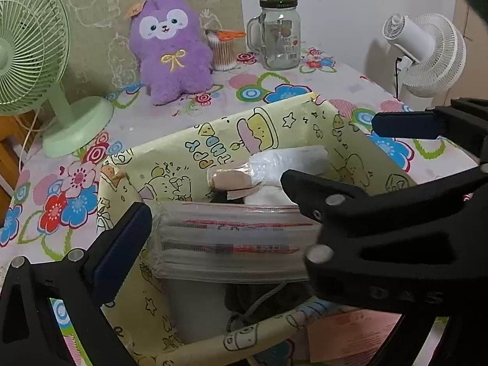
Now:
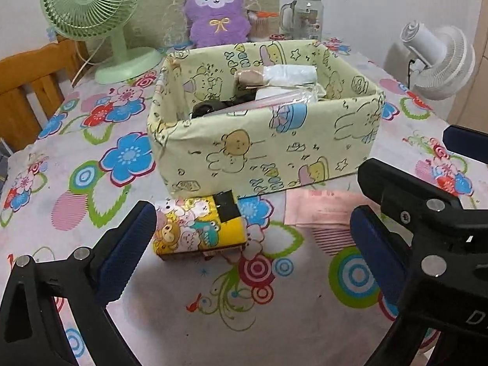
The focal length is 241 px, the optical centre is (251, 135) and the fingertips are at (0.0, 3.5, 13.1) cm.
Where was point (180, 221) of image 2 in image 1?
out of view
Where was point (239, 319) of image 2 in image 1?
out of view
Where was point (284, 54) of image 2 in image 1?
[274, 124]
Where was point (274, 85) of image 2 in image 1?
[269, 185]
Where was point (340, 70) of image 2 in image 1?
[364, 155]
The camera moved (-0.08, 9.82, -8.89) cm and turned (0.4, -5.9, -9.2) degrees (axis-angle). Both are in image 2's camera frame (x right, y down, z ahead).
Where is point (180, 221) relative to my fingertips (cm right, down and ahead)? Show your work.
Match in image 1: out of view, so can't triangulate
Estimated depth ≈ 17.7 cm
Right of the camera ≈ -5.7 cm
Down from the camera ≈ 6.9 cm
From the fingertips = (right, down, depth) − fingertips = (-5.7, 6.9, 17.7) − (0.0, 3.5, 13.1) = (-5.7, 3.4, 4.6) cm
Would the fingertips close on that exact spot? no
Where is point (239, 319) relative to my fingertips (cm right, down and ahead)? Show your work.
Match in image 1: out of view, so can't triangulate
Estimated depth ≈ 13.7 cm
Right of the camera ≈ -0.9 cm
Down from the camera ≈ 13.3 cm
From the fingertips = (right, down, depth) − fingertips = (-0.9, 13.3, 13.7) − (0.0, 3.5, 13.1) = (-0.9, 9.8, 0.6) cm
Would the fingertips close on that exact spot? no
